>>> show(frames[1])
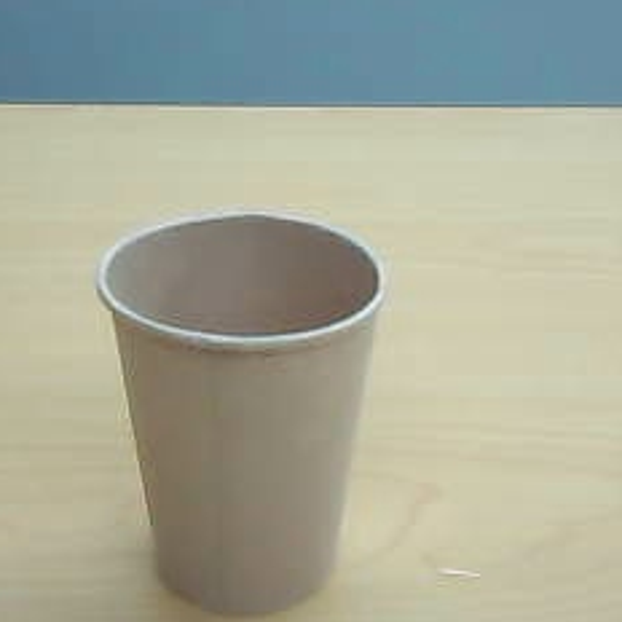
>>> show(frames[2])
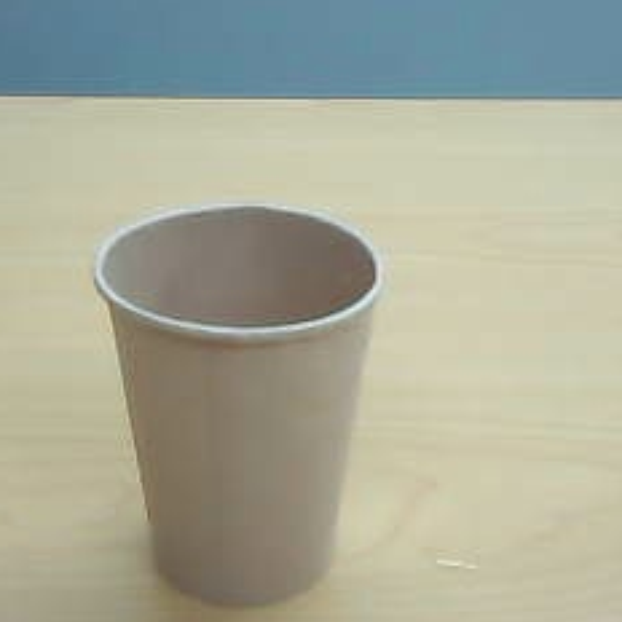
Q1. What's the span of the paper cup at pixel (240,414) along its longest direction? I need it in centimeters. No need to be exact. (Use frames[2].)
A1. 11 cm.

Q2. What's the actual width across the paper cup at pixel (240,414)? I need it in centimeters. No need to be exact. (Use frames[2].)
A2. 6 cm.

